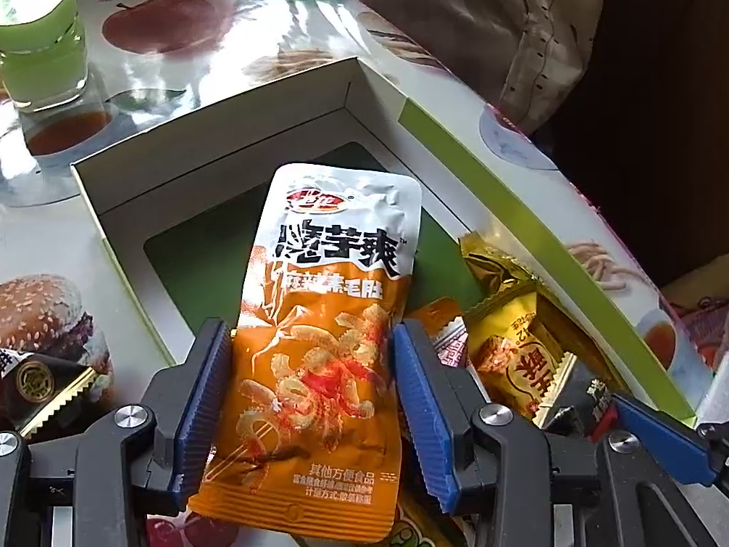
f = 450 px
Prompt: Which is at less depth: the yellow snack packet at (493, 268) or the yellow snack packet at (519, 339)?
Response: The closer one is the yellow snack packet at (519, 339).

